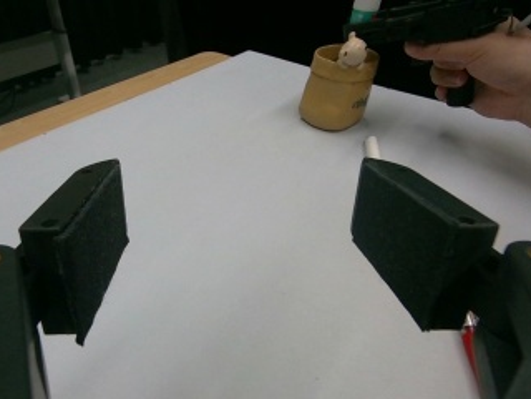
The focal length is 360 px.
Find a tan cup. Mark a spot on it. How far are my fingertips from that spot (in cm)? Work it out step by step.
Where the fingertips would meet: pixel (231, 184), depth ~ 10.8 cm
Tan cup: pixel (339, 87), depth ~ 39.2 cm
Ahead = object depth - fingertip depth = 39.2 - 10.8 = 28.4 cm
Right of the fingertips ~ 13.0 cm
Down from the fingertips ~ -11.8 cm
Straight-line distance = sqrt(ahead**2 + right**2 + down**2) = sqrt(28.4**2 + 13.0**2 + (-11.8)**2) = 33.4 cm
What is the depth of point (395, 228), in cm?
9.2
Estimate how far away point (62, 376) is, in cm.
20.6
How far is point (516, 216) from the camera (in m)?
0.312
